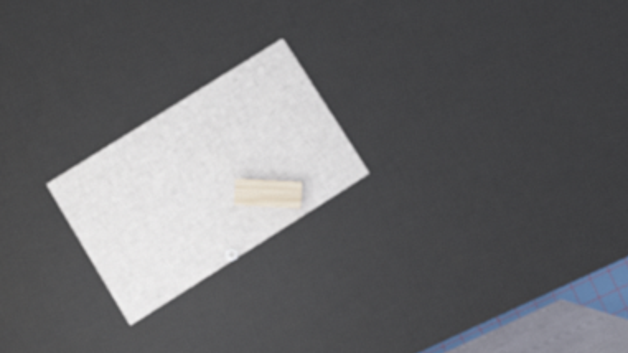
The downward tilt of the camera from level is 85 degrees.
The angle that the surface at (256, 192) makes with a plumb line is 90 degrees.
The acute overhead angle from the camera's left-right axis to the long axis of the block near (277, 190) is 3 degrees.
